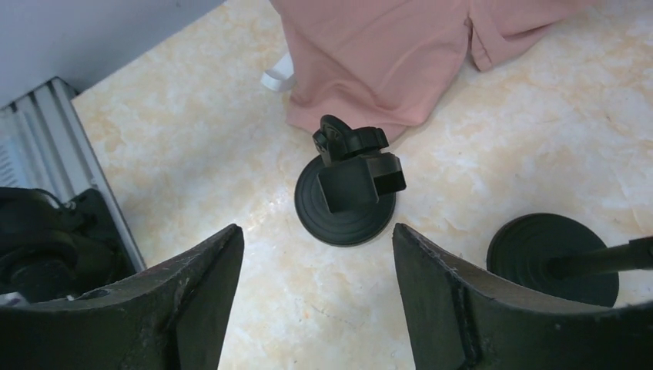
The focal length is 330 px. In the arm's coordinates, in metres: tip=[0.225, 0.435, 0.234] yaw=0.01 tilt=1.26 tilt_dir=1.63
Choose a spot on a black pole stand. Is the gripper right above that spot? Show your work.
Black pole stand: pixel (547, 253)
Where the gripper would land: (347, 284)
Gap right in the image ≈ 0.194 m
Gap up in the image ≈ 0.024 m
Image right, in the arm's axes = (cos(yaw), sin(yaw)) = (cos(0.01), sin(0.01)) = (1.000, 0.010)
Image up, in the arm's axes = (-sin(yaw), cos(yaw)) = (-0.010, 1.000)
Move = gap right × image right + gap up × image up = 0.194 × (1.000, 0.010) + 0.024 × (-0.010, 1.000) = (0.194, 0.026) m
Goal = tip + move = (0.225, 0.435) + (0.194, 0.026) = (0.419, 0.461) m
Length of the move = √(0.194² + 0.026²) = 0.196 m
Lined up (within 0.02 m)? 0.196 ≥ 0.02, so no
